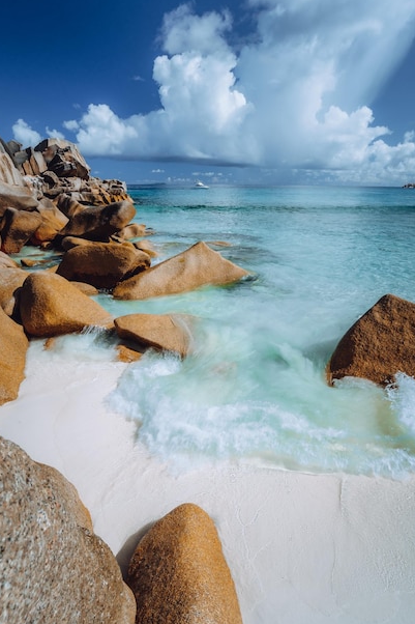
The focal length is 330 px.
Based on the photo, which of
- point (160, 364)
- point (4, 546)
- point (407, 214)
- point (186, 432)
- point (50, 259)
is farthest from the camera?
point (407, 214)

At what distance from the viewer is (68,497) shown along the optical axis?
6.16 feet

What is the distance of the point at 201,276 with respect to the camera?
6.98m

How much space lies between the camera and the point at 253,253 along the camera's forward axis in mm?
11171

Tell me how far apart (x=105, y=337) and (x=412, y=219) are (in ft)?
81.3

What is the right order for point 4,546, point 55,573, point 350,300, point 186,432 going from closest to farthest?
1. point 4,546
2. point 55,573
3. point 186,432
4. point 350,300

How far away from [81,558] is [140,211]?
1215 inches

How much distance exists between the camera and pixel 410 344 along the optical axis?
3658 mm

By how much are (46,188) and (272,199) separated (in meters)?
32.1

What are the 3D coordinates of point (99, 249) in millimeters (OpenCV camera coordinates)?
(-2165, -1262, 6547)

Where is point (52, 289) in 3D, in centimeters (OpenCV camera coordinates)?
(-215, -31, 452)

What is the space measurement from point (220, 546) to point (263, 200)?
47573 mm

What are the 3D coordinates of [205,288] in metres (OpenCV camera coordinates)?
(-0.05, -0.50, 6.96)

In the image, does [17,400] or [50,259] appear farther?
[50,259]

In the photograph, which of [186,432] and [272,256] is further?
[272,256]

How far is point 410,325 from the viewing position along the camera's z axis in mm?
3744

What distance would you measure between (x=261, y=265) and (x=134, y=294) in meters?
4.39

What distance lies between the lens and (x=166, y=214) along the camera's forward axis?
27506mm

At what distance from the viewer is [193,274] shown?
6.89 metres

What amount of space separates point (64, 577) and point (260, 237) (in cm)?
1431

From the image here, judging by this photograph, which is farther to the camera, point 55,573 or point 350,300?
point 350,300

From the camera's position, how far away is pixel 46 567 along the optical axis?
1118mm

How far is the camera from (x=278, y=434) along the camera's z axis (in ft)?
9.63
